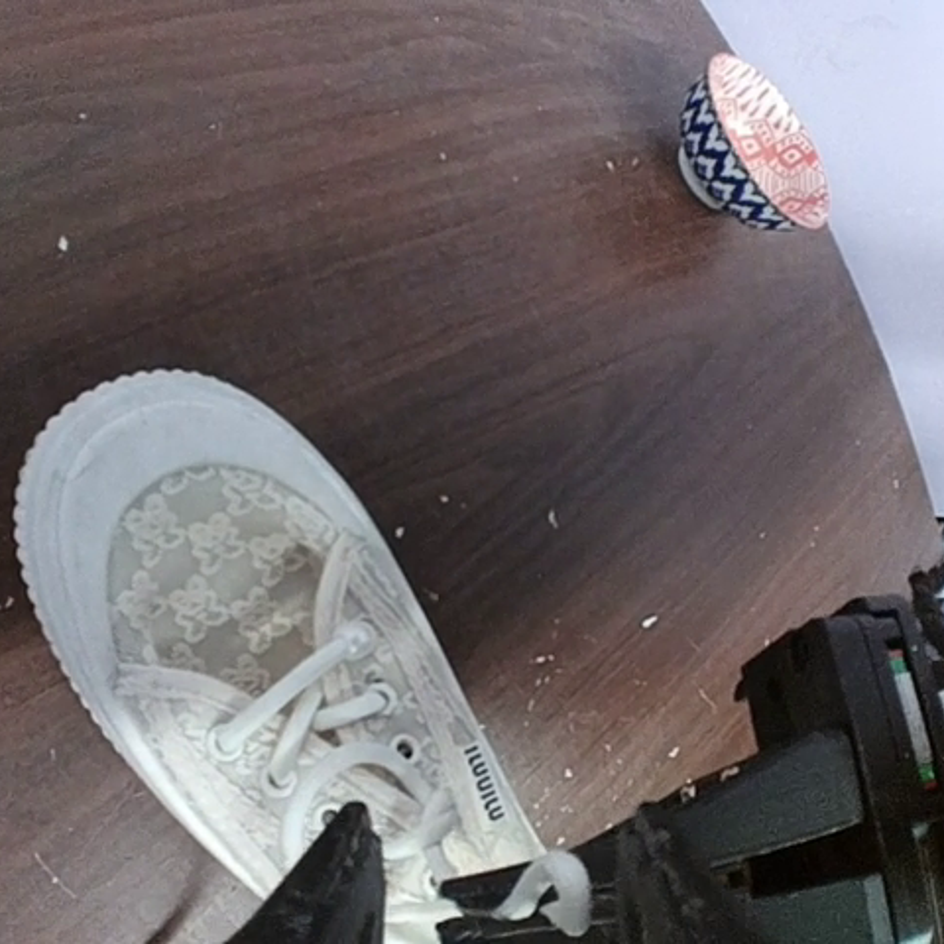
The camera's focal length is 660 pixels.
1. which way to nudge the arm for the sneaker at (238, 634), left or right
Left, I think.
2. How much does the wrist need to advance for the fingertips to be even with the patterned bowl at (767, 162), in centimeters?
About 36.7 cm, forward only.
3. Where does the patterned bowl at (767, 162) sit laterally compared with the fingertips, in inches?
Just about 6.8 in to the right.
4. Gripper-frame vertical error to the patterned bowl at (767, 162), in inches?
Move the gripper 5.1 in up.
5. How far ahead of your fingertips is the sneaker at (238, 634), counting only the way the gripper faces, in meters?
That'd be 0.068 m.
